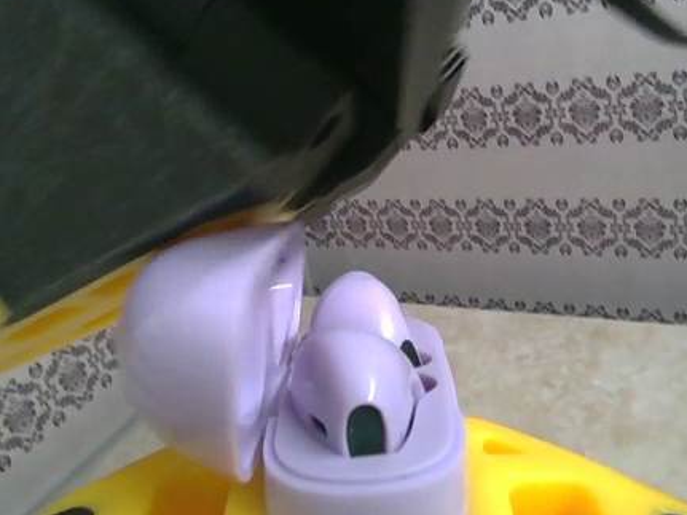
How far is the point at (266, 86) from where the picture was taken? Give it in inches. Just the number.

3

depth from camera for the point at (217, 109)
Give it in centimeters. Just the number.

7

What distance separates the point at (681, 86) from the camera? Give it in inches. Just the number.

22

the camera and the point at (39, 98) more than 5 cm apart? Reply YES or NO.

YES

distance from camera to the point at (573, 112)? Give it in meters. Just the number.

0.63

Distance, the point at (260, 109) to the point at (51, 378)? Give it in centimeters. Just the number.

62

